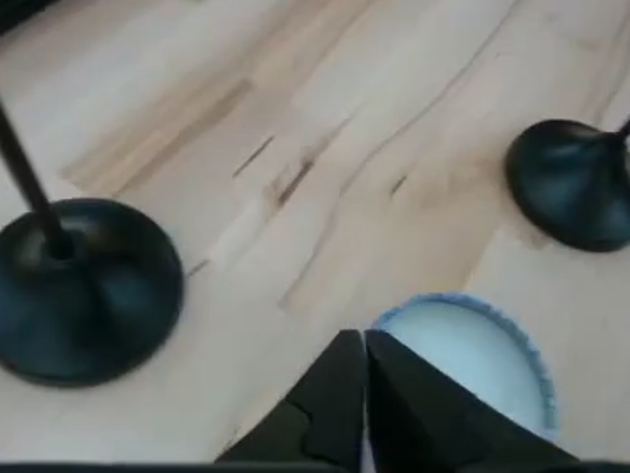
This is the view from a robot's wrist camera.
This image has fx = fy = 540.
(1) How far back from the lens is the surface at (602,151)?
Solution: About 9.2 inches from the camera.
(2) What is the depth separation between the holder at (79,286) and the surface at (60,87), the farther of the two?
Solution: That's about 2.9 inches.
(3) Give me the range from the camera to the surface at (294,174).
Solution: The camera is 9.6 inches from the surface at (294,174).
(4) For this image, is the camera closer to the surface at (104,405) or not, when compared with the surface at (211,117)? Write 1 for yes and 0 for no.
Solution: 1
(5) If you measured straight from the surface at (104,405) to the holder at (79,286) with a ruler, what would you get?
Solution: Estimated: 1.7 inches.
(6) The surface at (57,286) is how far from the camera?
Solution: Its depth is about 6.9 inches.
